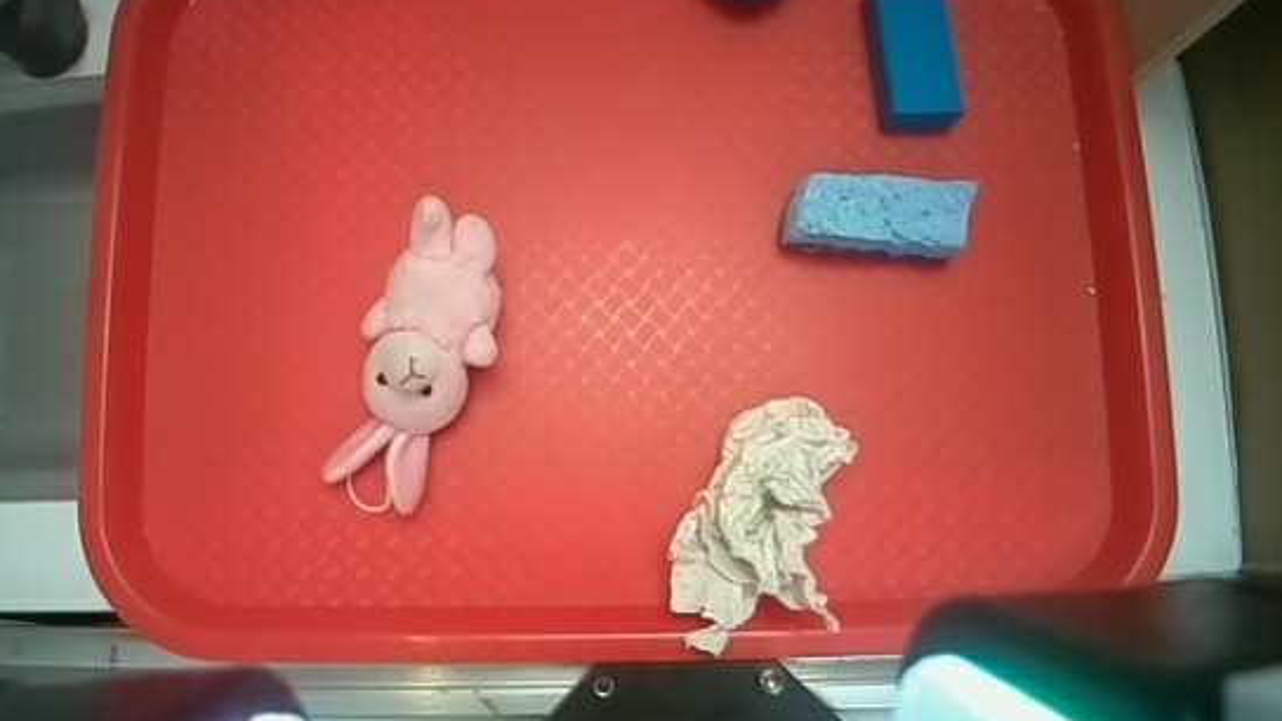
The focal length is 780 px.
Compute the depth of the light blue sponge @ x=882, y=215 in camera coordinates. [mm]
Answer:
284 mm or so.
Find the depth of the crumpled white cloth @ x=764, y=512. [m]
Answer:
Looks like 0.268 m.
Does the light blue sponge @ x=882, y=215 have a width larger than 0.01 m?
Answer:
yes
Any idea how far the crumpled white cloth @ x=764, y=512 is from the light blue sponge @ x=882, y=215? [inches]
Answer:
roughly 4.7 in
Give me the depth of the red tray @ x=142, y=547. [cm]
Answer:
Somewhere near 28.8 cm.
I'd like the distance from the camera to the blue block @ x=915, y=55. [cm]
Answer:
Estimated at 29.6 cm.
